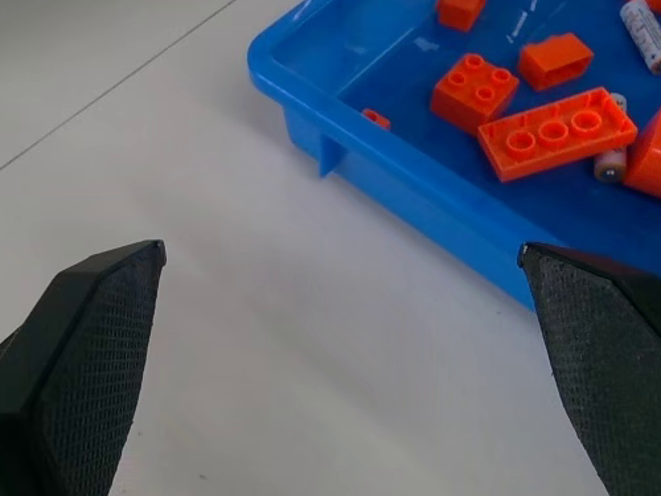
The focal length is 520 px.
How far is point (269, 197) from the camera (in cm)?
24.8
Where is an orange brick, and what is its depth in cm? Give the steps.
Position in the image: (475, 91)
Edges: (455, 125), (489, 65)
Size in the image = √((489 - 455)² + (125 - 65)²) = 69 px
True size ≈ 3.4 cm
Distance = focal length · true size / size in the image = 520 · 3.4 / 69 = 25.6 cm
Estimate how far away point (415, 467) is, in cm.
18.7
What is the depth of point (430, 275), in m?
0.226
